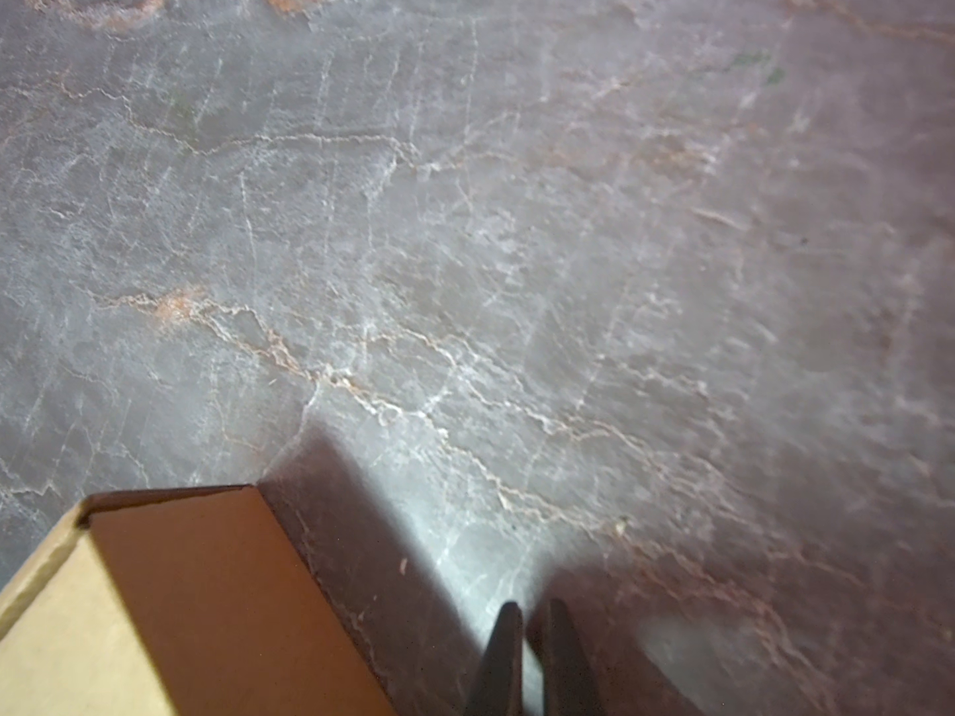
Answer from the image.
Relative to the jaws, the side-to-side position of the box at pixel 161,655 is 0.066 metres to the left.
